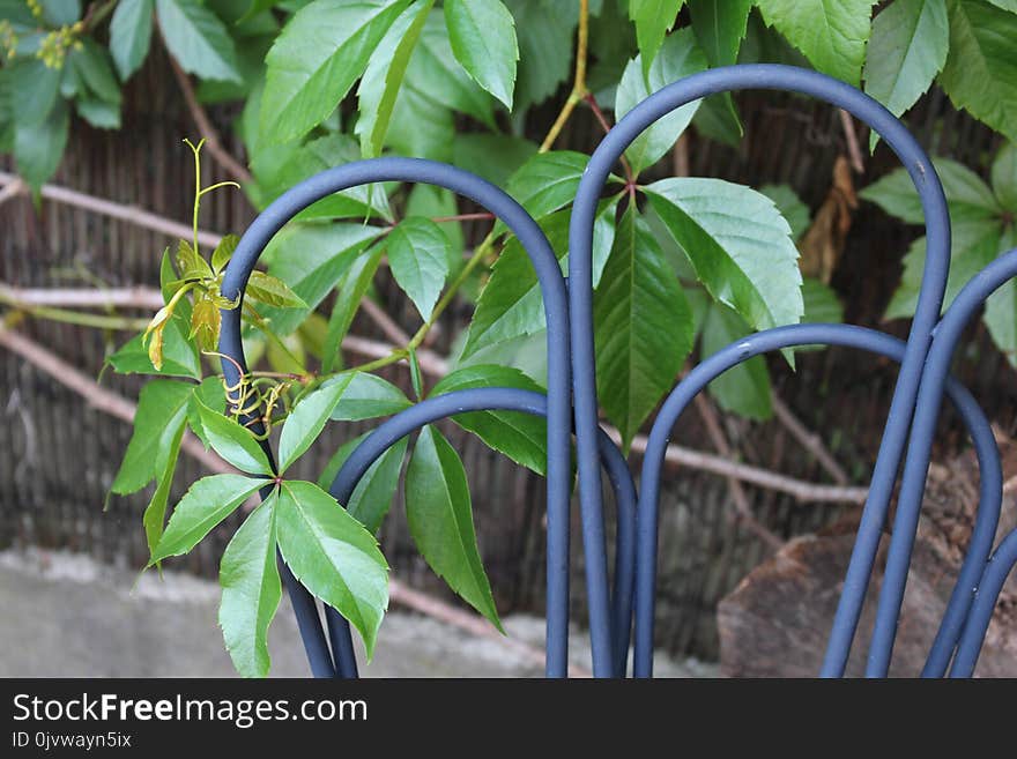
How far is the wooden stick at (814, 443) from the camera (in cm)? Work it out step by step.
Edges: (771, 399), (848, 482)
Real size ≈ 6.9 cm
Size in pixels = √((848 − 771)² + (482 − 399)²) = 113 px
Focal length ≈ 3870 px
Depth = focal length × real size ÷ size in pixels = 3870 × 6.9 ÷ 113 = 236.3 cm
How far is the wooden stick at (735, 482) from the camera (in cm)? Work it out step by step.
Edges: (695, 398), (772, 550)
Real size ≈ 10.9 cm
Size in pixels = √((772 − 695)² + (550 − 398)²) = 170 px
Depth = focal length × real size ÷ size in pixels = 3870 × 10.9 ÷ 170 = 248.1 cm
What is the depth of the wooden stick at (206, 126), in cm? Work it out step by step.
Edges: (168, 54), (249, 183)
Real size ≈ 9.0 cm
Size in pixels = √((249 − 168)² + (183 − 54)²) = 152 px
Depth = focal length × real size ÷ size in pixels = 3870 × 9.0 ÷ 152 = 229.1 cm
